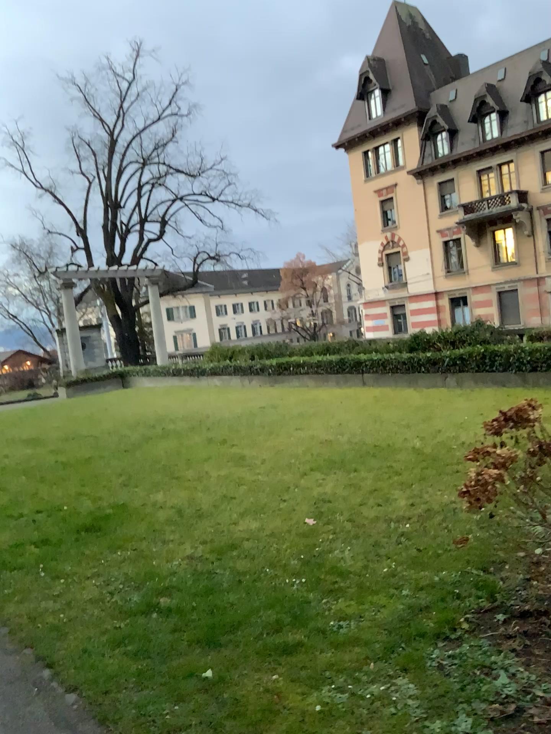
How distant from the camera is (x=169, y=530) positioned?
15.9 ft

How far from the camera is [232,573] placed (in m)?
3.85

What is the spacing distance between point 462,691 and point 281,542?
2.04 m

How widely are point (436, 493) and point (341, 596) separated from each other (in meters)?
1.75

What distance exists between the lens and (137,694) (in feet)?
8.67

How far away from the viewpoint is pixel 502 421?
309 centimetres

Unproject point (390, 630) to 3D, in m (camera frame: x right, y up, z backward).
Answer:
(0.55, -1.29, -2.89)

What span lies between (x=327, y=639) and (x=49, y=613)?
1.75 meters

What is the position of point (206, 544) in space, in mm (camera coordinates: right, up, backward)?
(-490, -1347, -4430)

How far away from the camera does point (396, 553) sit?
12.4 ft

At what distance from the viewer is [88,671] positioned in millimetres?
2904

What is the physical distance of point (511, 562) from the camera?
2.91 meters

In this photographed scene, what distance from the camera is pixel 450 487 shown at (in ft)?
16.2

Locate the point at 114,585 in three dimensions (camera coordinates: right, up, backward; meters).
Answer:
(-1.02, -1.44, -3.89)

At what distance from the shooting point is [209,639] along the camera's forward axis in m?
3.07
